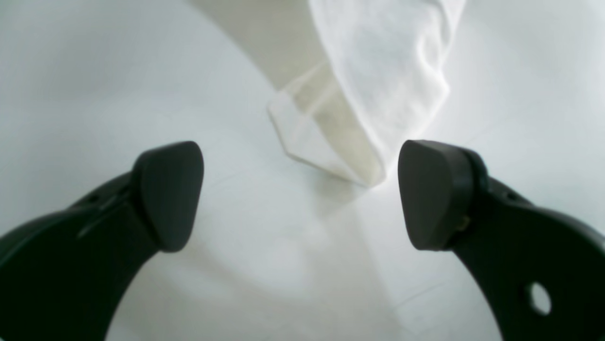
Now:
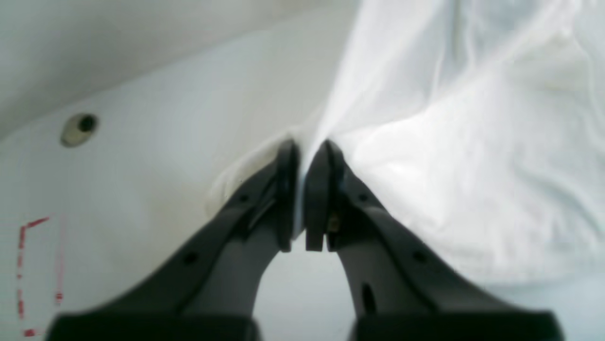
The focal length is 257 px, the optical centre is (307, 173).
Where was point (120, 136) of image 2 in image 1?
out of view
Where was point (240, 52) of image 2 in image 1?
out of view
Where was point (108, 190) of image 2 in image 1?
out of view
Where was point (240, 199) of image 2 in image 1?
on the gripper
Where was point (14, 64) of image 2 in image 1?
out of view
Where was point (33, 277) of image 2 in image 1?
out of view
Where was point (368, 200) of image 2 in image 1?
on the gripper
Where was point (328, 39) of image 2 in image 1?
out of view
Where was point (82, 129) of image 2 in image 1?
out of view
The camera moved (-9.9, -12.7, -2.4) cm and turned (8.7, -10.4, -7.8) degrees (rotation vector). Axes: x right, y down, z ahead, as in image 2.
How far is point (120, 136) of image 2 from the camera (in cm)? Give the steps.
Match in image 1: out of view, so can't triangulate
Estimated depth ≈ 39.6 cm
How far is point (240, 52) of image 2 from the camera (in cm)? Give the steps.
Match in image 1: out of view, so can't triangulate
Estimated depth ≈ 40.3 cm
